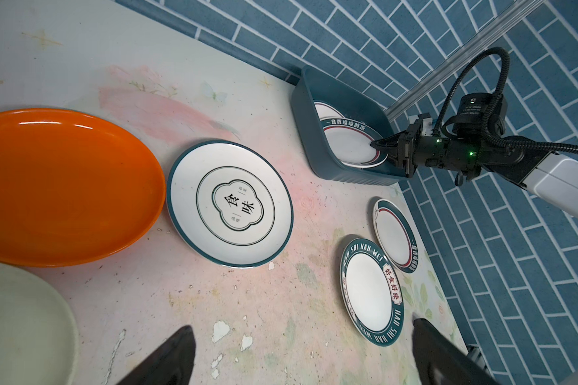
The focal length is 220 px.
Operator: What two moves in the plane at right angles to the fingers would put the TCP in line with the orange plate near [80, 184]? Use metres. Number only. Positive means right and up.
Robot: [-0.220, 0.006]
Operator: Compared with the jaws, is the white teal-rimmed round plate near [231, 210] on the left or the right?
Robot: left
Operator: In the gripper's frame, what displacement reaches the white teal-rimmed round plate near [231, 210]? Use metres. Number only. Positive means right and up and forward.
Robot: [-0.098, -0.060, 0.217]
